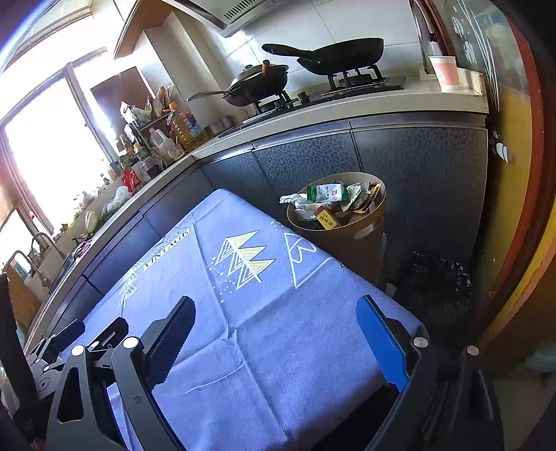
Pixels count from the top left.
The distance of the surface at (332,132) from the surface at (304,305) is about 468mm.
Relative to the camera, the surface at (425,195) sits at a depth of 458mm.
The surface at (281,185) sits 763mm from the camera.
